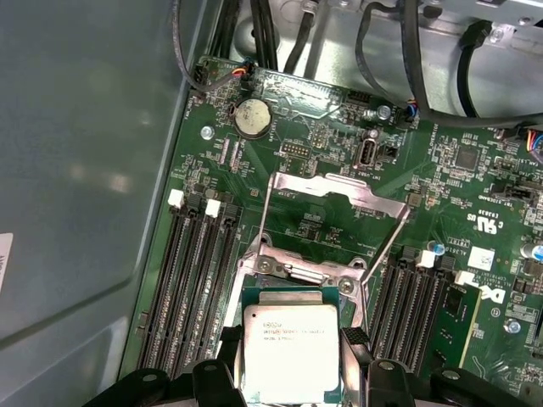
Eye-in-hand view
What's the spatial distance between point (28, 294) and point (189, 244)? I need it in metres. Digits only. 0.09
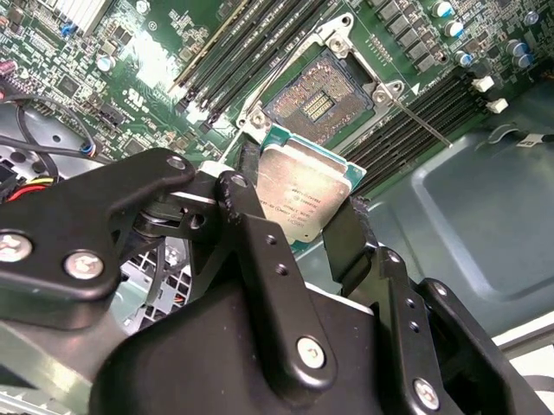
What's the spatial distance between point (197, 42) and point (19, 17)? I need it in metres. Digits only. 0.11
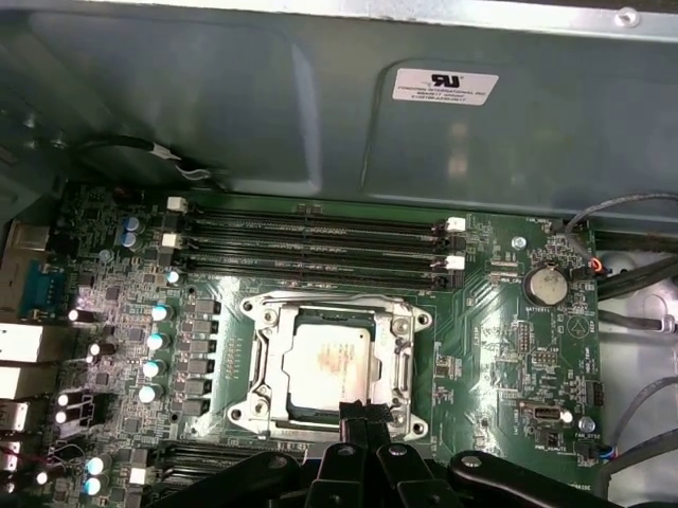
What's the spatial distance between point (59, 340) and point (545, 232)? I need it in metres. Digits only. 0.26
